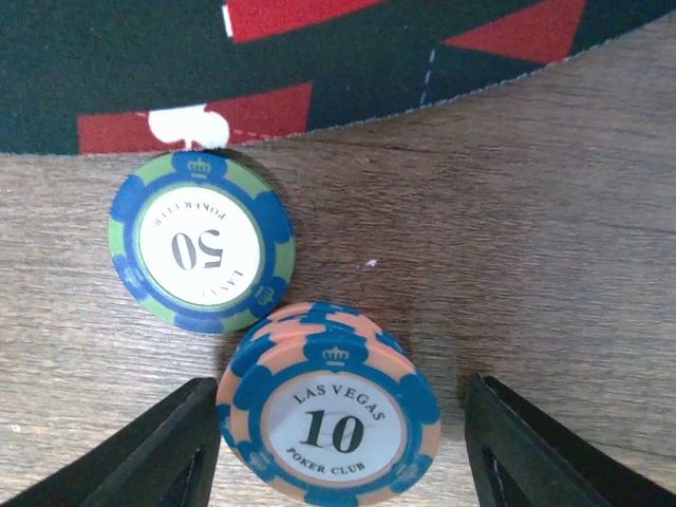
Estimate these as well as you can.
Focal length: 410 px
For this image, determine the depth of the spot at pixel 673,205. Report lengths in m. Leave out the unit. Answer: 0.079
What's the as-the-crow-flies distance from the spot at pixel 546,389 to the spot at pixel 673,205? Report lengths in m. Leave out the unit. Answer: 0.046
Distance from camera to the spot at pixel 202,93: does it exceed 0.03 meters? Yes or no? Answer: Yes.
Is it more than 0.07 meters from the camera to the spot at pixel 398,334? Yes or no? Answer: Yes.
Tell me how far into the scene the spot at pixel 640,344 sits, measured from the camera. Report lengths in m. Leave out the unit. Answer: 0.089
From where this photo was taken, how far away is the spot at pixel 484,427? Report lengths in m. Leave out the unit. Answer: 0.086
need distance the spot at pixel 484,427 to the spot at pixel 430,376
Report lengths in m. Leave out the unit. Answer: 0.015
